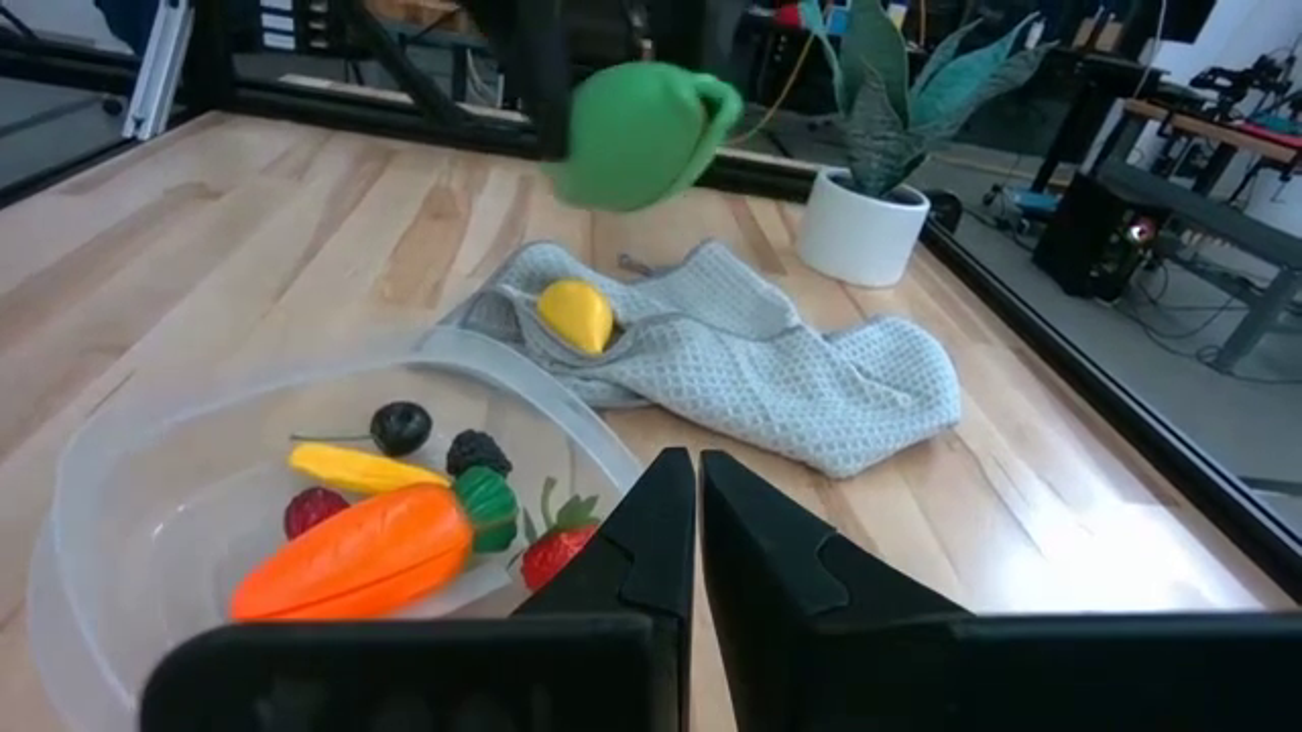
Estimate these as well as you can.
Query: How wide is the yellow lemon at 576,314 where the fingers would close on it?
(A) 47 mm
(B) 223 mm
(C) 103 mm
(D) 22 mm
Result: A
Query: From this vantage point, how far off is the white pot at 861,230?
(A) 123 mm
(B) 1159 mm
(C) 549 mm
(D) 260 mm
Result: C
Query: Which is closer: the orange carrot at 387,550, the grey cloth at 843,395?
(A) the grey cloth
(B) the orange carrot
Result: B
